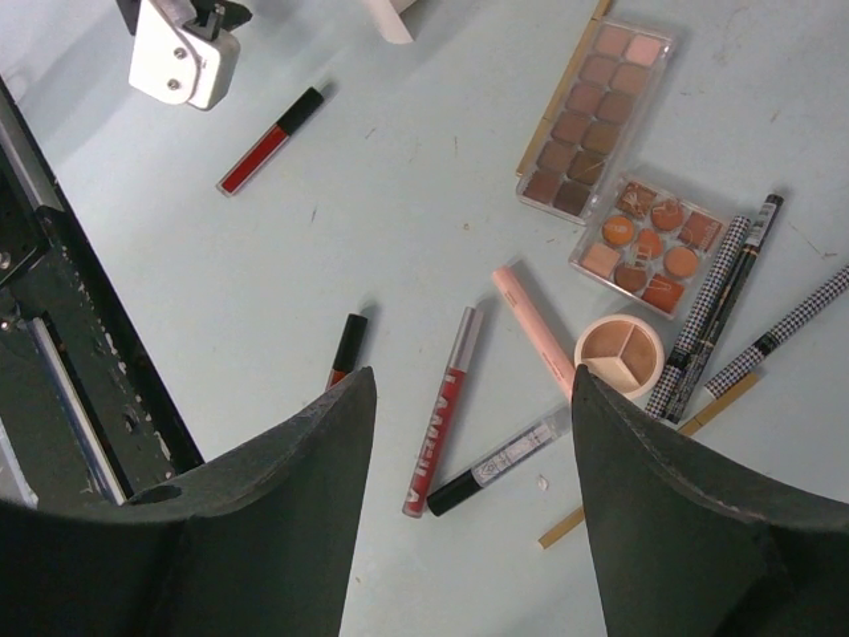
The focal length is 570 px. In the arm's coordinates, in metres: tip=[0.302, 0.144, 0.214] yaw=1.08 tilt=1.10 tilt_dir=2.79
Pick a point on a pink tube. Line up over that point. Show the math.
Pink tube: pixel (533, 328)
Going straight down, the gripper lands at: (562, 408)
Offset right in the image ~ -0.014 m
Offset up in the image ~ 0.048 m
Image right, in the arm's axes = (cos(yaw), sin(yaw)) = (cos(1.08), sin(1.08)) = (0.471, 0.882)
Image up, in the arm's axes = (-sin(yaw), cos(yaw)) = (-0.882, 0.471)
Move = offset right * image right + offset up * image up = -0.014 * (0.471, 0.882) + 0.048 * (-0.882, 0.471) = (-0.049, 0.010) m
Goal = tip + move = (0.302, 0.144) + (-0.049, 0.010) = (0.253, 0.154) m
Distance to move = sqrt((-0.049)**2 + 0.010**2) = 0.050 m
Lined up before moving (within 0.02 m)? 0.050 >= 0.02, so no
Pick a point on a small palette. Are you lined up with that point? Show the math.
Small palette: pixel (648, 246)
Going straight down, the gripper lands at: (562, 408)
Offset right in the image ~ 0.054 m
Offset up in the image ~ 0.095 m
Image right, in the arm's axes = (cos(yaw), sin(yaw)) = (cos(1.08), sin(1.08)) = (0.471, 0.882)
Image up, in the arm's axes = (-sin(yaw), cos(yaw)) = (-0.882, 0.471)
Move = offset right * image right + offset up * image up = 0.054 * (0.471, 0.882) + 0.095 * (-0.882, 0.471) = (-0.058, 0.092) m
Goal = tip + move = (0.302, 0.144) + (-0.058, 0.092) = (0.244, 0.236) m
Distance to move = sqrt((-0.058)**2 + 0.092**2) = 0.109 m
Lined up (within 0.02 m)? 0.109 >= 0.02, so no
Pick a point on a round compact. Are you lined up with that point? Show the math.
Round compact: pixel (617, 353)
Going straight down, the gripper lands at: (562, 408)
Offset right in the image ~ 0.034 m
Offset up in the image ~ 0.030 m
Image right, in the arm's axes = (cos(yaw), sin(yaw)) = (cos(1.08), sin(1.08)) = (0.471, 0.882)
Image up, in the arm's axes = (-sin(yaw), cos(yaw)) = (-0.882, 0.471)
Move = offset right * image right + offset up * image up = 0.034 * (0.471, 0.882) + 0.030 * (-0.882, 0.471) = (-0.010, 0.044) m
Goal = tip + move = (0.302, 0.144) + (-0.010, 0.044) = (0.292, 0.188) m
Distance to move = sqrt((-0.010)**2 + 0.044**2) = 0.045 m
Lined up (within 0.02 m)? 0.045 >= 0.02, so no
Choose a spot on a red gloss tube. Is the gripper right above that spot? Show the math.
Red gloss tube: pixel (443, 410)
Going straight down, the gripper lands at: (562, 408)
Offset right in the image ~ -0.071 m
Offset up in the image ~ -0.001 m
Image right, in the arm's axes = (cos(yaw), sin(yaw)) = (cos(1.08), sin(1.08)) = (0.471, 0.882)
Image up, in the arm's axes = (-sin(yaw), cos(yaw)) = (-0.882, 0.471)
Move = offset right * image right + offset up * image up = -0.071 * (0.471, 0.882) + (-0.001) * (-0.882, 0.471) = (-0.033, -0.063) m
Goal = tip + move = (0.302, 0.144) + (-0.033, -0.063) = (0.269, 0.081) m
Distance to move = sqrt((-0.033)**2 + (-0.063)**2) = 0.071 m
Lined up (within 0.02 m)? 0.071 >= 0.02, so no
